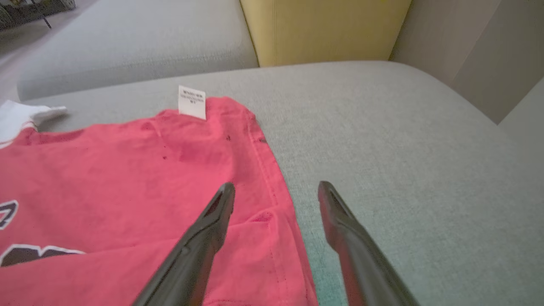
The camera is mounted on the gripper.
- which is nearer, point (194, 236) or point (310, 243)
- point (194, 236)
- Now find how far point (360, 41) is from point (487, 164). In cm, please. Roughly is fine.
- about 34cm
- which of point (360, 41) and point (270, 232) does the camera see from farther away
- point (360, 41)
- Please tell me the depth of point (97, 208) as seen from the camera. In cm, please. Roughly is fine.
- about 17cm
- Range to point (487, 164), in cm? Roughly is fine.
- about 22cm
